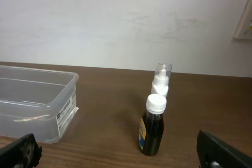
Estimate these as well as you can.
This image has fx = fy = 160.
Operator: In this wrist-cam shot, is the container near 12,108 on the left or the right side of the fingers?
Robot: Left
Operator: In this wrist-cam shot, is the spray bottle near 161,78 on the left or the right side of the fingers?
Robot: Right
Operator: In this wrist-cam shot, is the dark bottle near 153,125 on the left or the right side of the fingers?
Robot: Right
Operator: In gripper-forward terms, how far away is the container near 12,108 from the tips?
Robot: 14.6 cm
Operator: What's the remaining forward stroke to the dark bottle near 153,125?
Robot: 12.8 cm
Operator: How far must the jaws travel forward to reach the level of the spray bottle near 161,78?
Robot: 20.6 cm
